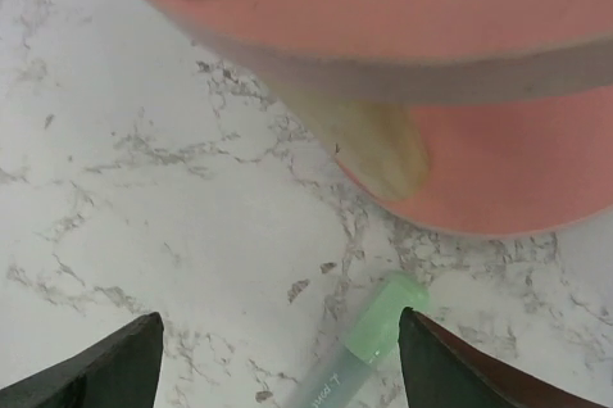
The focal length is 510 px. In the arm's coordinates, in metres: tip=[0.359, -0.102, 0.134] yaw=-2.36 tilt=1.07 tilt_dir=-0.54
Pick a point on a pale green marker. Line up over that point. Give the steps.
Pale green marker: at (337, 376)
Going straight down, the gripper lands at: (367, 327)
Offset right in the image ≈ -0.017 m
Offset up in the image ≈ -0.024 m
Image right, in the arm's axes = (cos(yaw), sin(yaw)) = (cos(-2.36), sin(-2.36)) = (-0.710, -0.704)
Image up, in the arm's axes = (-sin(yaw), cos(yaw)) = (0.704, -0.710)
Move = offset right · image right + offset up · image up = -0.017 · (-0.710, -0.704) + (-0.024) · (0.704, -0.710) = (-0.005, 0.029) m
Goal = tip + move = (0.359, -0.102) + (-0.005, 0.029) = (0.354, -0.073) m
Distance to move = √((-0.005)² + 0.029²) = 0.029 m
Lined up already (within 0.02 m)? 0.029 ≥ 0.02, so no
